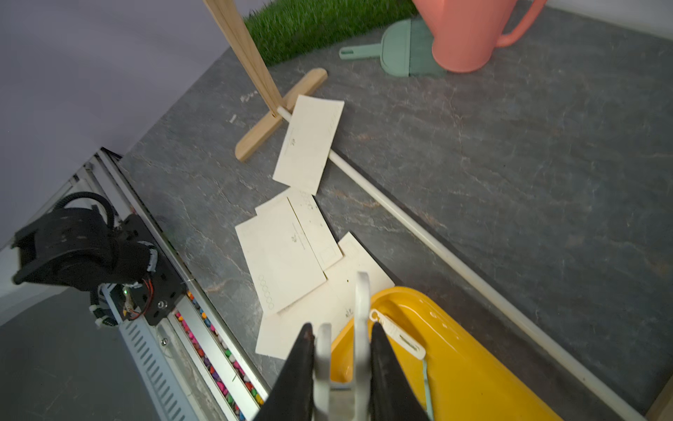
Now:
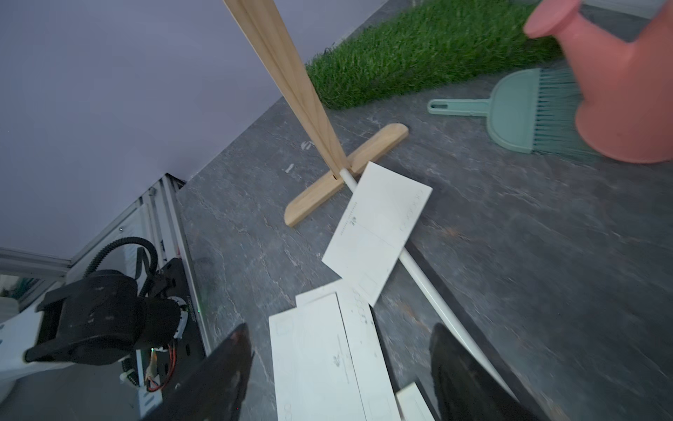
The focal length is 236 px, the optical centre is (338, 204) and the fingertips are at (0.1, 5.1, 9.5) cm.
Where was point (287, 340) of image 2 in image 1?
[253, 238]
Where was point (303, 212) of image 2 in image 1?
[250, 147]
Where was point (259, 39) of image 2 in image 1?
out of view
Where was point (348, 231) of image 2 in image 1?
[289, 150]
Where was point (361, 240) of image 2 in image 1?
[300, 154]
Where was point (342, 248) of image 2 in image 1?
[287, 164]
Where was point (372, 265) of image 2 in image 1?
[311, 168]
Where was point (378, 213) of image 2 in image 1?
[310, 130]
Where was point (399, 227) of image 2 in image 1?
[326, 135]
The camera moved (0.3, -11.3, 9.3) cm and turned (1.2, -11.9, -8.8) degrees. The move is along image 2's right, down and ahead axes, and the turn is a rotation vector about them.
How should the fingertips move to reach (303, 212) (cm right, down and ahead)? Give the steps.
Same point in image 1: (250, 147)
Lens distortion: small, but non-square pixels can throw off triangulation
Depth ~ 35.2 cm
Right of the camera ~ -5.2 cm
Down from the camera ~ 1.0 cm
From the fingertips = (right, down, depth) - fingertips = (-5.2, 1.0, 35.2) - (0.1, 5.1, 9.5) = (-5.3, -4.1, 25.7) cm
Is that point where the fingertips would close? no
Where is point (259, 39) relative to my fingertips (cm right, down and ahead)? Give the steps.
Same point in image 1: out of view, so can't triangulate
Depth ~ 16.5 cm
Right of the camera ~ -5.5 cm
Down from the camera ~ -10.8 cm
From the fingertips = (right, down, depth) - fingertips = (-5.5, -10.8, 16.5) - (0.1, 5.1, 9.5) = (-5.6, -15.9, 7.0) cm
Is that point where the fingertips would close? no
